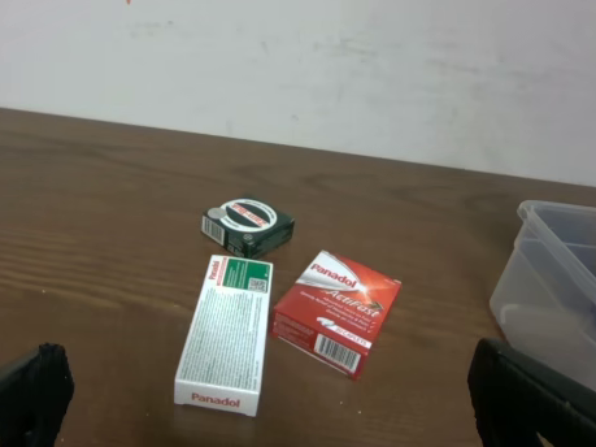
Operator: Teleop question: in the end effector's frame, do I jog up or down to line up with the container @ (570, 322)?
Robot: down
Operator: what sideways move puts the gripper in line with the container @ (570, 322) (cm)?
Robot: right: 19.7 centimetres
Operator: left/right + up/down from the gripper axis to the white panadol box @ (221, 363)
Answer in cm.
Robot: left: 2.3 centimetres and down: 12.2 centimetres
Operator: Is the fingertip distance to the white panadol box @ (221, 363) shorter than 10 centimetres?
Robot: no
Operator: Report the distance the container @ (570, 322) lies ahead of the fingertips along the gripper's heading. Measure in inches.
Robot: ~5.4 inches
